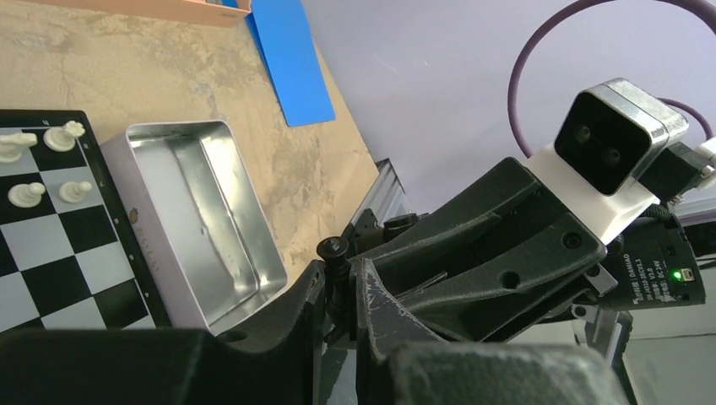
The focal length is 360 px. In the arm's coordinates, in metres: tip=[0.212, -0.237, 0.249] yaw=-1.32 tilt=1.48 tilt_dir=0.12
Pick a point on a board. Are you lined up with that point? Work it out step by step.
Board: at (75, 276)
Where the gripper would land, going straight down: (74, 341)
Gap right in the picture ≈ -0.022 m
Gap up in the picture ≈ 0.039 m
Picture right, in the arm's axes = (cos(yaw), sin(yaw)) = (cos(-1.32), sin(-1.32)) = (0.248, -0.969)
Picture up, in the arm's axes = (-sin(yaw), cos(yaw)) = (0.969, 0.248)
Move = gap right × picture right + gap up × picture up = -0.022 × (0.248, -0.969) + 0.039 × (0.969, 0.248) = (0.032, 0.031) m
New position = tip + move = (0.212, -0.237) + (0.032, 0.031) = (0.244, -0.206) m
Length of the move = √(0.032² + 0.031²) = 0.045 m
Lined up (within 0.02 m)? 0.045 ≥ 0.02, so no
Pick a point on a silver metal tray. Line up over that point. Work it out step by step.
Silver metal tray: at (195, 176)
Where the gripper would land, going straight down: (74, 341)
Gap right in the picture ≈ 0.044 m
Gap up in the picture ≈ 0.176 m
Picture right, in the arm's axes = (cos(yaw), sin(yaw)) = (cos(-1.32), sin(-1.32)) = (0.248, -0.969)
Picture up, in the arm's axes = (-sin(yaw), cos(yaw)) = (0.969, 0.248)
Move = gap right × picture right + gap up × picture up = 0.044 × (0.248, -0.969) + 0.176 × (0.969, 0.248) = (0.181, 0.001) m
New position = tip + move = (0.212, -0.237) + (0.181, 0.001) = (0.393, -0.236) m
Length of the move = √(0.181² + 0.001²) = 0.181 m
Already lined up (within 0.02 m)? 0.181 ≥ 0.02, so no
